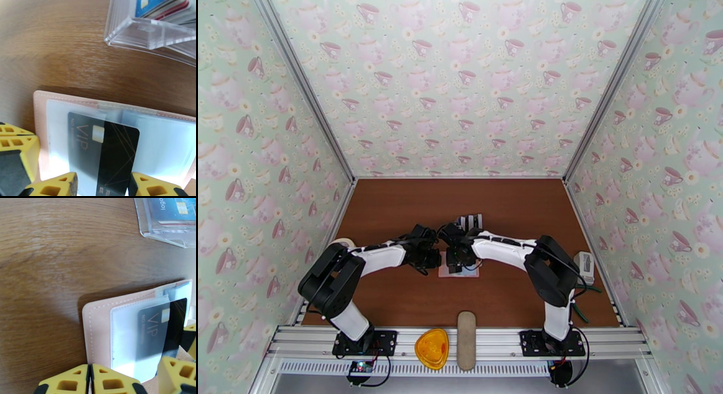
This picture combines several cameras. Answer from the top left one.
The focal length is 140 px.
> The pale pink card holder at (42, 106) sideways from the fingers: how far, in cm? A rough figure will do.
About 6 cm left.
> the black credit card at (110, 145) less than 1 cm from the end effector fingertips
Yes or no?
no
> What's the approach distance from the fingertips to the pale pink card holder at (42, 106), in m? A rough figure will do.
Approx. 0.04 m.
